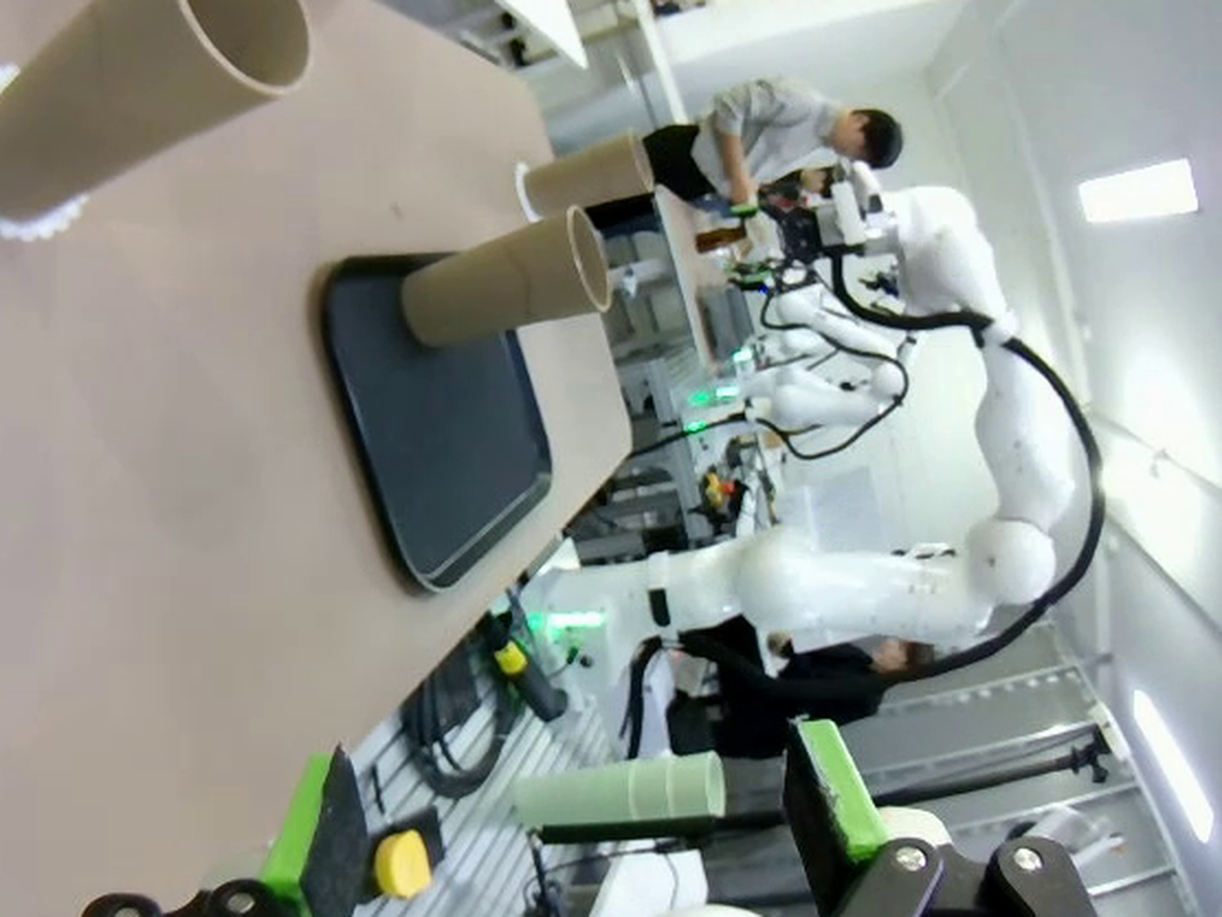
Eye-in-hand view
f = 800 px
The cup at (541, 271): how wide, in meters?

0.070 meters.

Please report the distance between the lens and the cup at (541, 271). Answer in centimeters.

59.4 centimeters.

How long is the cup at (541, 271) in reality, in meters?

0.171 meters.

